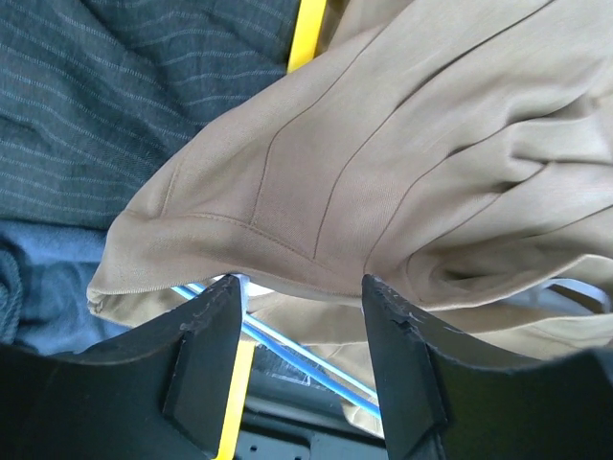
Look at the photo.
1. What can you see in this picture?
My two black gripper fingers are at the edge of a rumpled beige garment, with dark blue fabric, yellow strips and thin blue rod-like pieces around it.
2. How far must the end effector move forward until its tips are level with the tan skirt at [402, 144] in centimeters? Return JSON.
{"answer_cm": 9}
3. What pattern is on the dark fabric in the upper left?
It has thin, lighter broken lines running across it like stripes.
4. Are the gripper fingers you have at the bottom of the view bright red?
No, my gripper fingers are black.
5. Which side would I find the tan skirt at [402, 144] on relative to my fingers, left or right? Return JSON.
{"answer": "right"}
